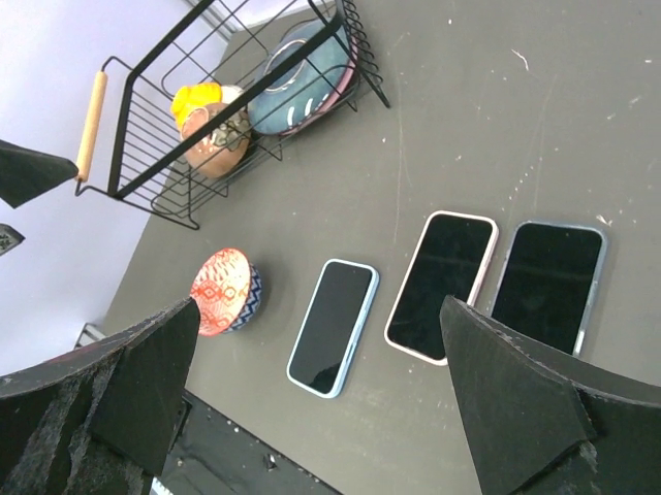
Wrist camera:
Tell which is farther away: the spot at pixel x=259, y=199 or the spot at pixel x=187, y=417.
spot at pixel x=259, y=199
Tell which is farther away: the spot at pixel x=228, y=106 or the spot at pixel x=117, y=53.
spot at pixel x=117, y=53
Tell which is farther away: the spot at pixel x=154, y=226 or the spot at pixel x=492, y=251.
spot at pixel x=154, y=226
Let me check the distance from the spot at pixel x=187, y=417 to the spot at pixel x=48, y=470. Report lengths in cm. Number only.
54.3
So how far away from us is the spot at pixel x=48, y=470 in this picture? Report lengths in cm. Number only.
6.8
